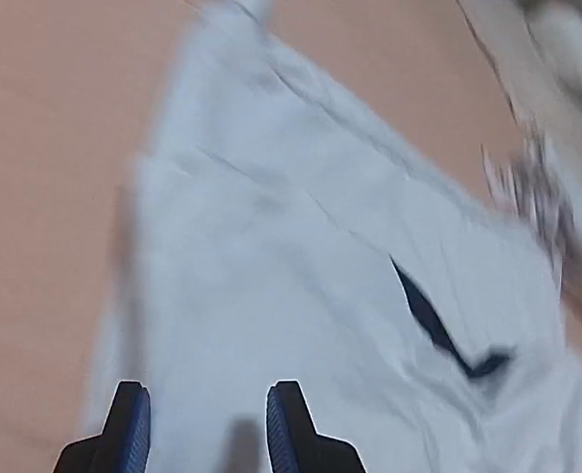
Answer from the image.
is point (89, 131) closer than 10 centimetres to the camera no
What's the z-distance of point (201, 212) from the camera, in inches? Roughly 8.0 inches from the viewpoint.
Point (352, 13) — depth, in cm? I'd say 49.3 centimetres.
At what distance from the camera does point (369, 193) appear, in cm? The camera is 31.1 centimetres from point (369, 193).
